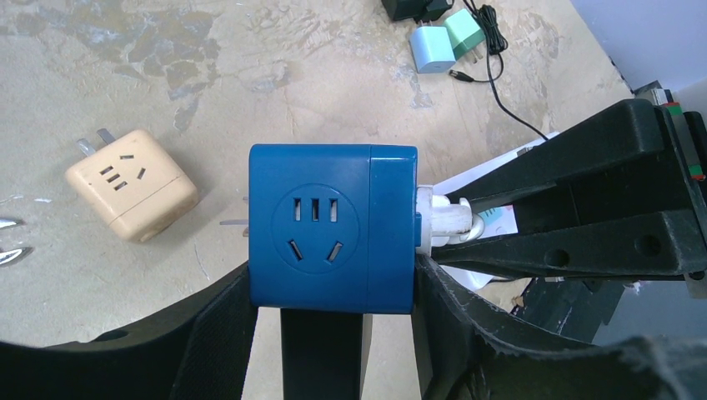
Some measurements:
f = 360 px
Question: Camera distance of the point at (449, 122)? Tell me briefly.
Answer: The camera is 41.7 centimetres from the point at (449, 122).

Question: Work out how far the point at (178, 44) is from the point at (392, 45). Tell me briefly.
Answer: approx 21.9 centimetres

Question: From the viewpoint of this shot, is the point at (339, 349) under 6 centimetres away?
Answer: No

